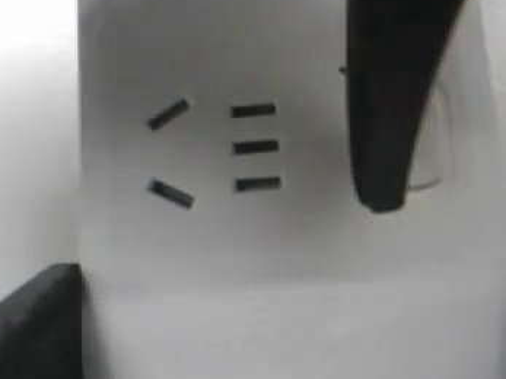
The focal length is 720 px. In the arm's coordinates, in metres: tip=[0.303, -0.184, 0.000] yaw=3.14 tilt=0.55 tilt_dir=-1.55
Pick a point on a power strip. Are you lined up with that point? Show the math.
Power strip: pixel (304, 335)
Where the gripper would land: (310, 347)
Offset right in the image ≈ -0.001 m
Offset up in the image ≈ 0.002 m
Image right, in the arm's axes = (cos(yaw), sin(yaw)) = (cos(3.14), sin(3.14)) = (-1.000, 0.002)
Image up, in the arm's axes = (-sin(yaw), cos(yaw)) = (-0.002, -1.000)
Move = offset right × image right + offset up × image up = -0.001 × (-1.000, 0.002) + 0.002 × (-0.002, -1.000) = (0.001, -0.002) m
Goal = tip + move = (0.303, -0.184) + (0.001, -0.002) = (0.304, -0.186) m
Distance to move = √(0.001² + (-0.002)²) = 0.002 m
Lined up (within 0.02 m)? 0.002 < 0.02, so yes
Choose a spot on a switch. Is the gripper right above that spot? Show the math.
Switch: pixel (438, 150)
Where the gripper would land: (310, 347)
Offset right in the image ≈ 0.021 m
Offset up in the image ≈ 0.030 m
Image right, in the arm's axes = (cos(yaw), sin(yaw)) = (cos(3.14), sin(3.14)) = (-1.000, 0.002)
Image up, in the arm's axes = (-sin(yaw), cos(yaw)) = (-0.002, -1.000)
Move = offset right × image right + offset up × image up = 0.021 × (-1.000, 0.002) + 0.030 × (-0.002, -1.000) = (-0.021, -0.030) m
Goal = tip + move = (0.303, -0.184) + (-0.021, -0.030) = (0.282, -0.214) m
Distance to move = √((-0.021)² + (-0.030)²) = 0.037 m
Lined up (within 0.02 m)? 0.037 ≥ 0.02, so no
